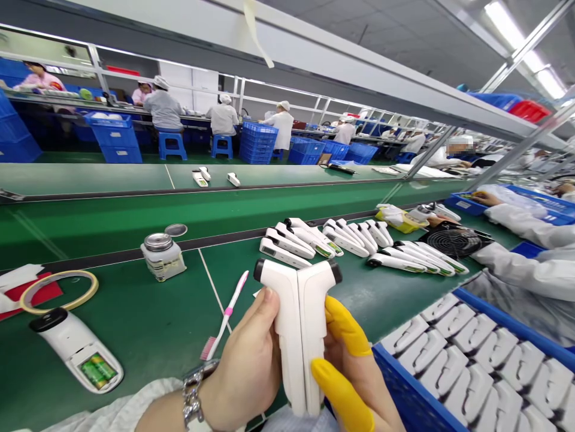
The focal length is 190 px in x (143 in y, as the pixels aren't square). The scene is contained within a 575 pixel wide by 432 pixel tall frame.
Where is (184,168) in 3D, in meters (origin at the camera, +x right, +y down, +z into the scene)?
(-0.533, -0.328, 0.912)

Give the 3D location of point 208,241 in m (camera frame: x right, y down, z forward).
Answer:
(-0.195, 0.083, 0.441)

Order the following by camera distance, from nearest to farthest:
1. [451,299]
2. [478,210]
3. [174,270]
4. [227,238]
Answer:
[174,270] → [227,238] → [451,299] → [478,210]

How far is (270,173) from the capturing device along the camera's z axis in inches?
43.71

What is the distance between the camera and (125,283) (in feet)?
1.020

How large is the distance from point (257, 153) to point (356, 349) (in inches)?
136.07

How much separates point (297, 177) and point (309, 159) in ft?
9.852

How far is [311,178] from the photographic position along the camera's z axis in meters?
1.210

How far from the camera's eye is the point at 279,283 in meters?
0.170

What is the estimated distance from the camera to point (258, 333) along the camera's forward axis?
0.463ft

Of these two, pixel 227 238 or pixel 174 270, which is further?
pixel 227 238

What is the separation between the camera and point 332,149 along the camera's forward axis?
160.86 inches

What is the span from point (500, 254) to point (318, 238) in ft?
1.882

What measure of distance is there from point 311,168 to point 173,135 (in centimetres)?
228.2

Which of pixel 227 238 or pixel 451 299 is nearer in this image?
pixel 227 238

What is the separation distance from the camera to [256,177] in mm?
1009

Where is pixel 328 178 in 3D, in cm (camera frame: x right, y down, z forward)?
(26.1, -32.6, 128.9)

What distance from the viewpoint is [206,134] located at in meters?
3.487

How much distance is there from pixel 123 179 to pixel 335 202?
1.174 meters

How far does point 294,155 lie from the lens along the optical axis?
3967 millimetres

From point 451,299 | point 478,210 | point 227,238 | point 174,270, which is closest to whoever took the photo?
point 174,270

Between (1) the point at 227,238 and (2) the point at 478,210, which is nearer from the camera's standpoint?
(1) the point at 227,238

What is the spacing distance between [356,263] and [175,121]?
10.549 ft
